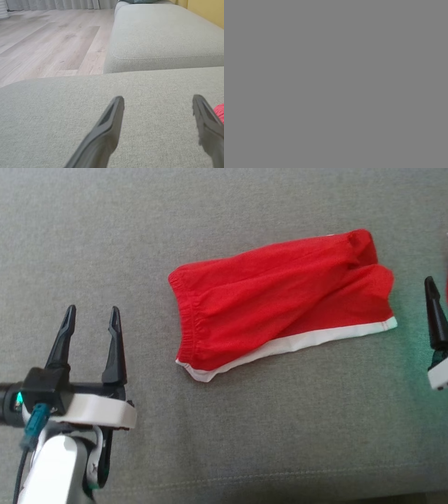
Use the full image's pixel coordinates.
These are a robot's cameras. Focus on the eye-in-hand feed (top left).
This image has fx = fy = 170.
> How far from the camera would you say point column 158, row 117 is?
24.8 centimetres
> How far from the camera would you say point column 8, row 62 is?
151.9 centimetres
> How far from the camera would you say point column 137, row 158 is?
20.0 centimetres
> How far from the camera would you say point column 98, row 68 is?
127.1 centimetres
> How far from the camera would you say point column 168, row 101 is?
27.5 centimetres
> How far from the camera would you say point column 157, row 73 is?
39.5 centimetres
